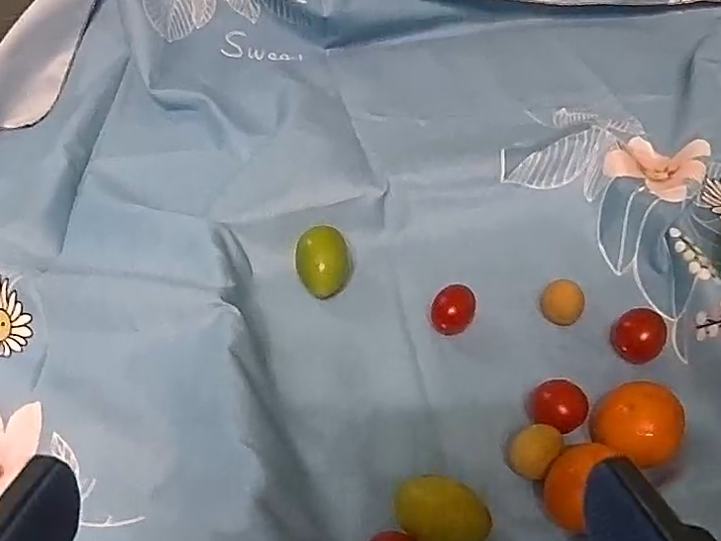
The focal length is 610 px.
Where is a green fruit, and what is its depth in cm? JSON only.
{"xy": [444, 515], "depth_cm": 24.6}
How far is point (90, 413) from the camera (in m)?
0.318
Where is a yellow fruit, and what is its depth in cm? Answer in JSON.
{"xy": [537, 444], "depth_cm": 27.0}
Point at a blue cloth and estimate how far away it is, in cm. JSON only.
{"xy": [91, 291], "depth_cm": 36.2}
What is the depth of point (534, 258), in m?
0.378
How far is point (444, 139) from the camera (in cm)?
45.3
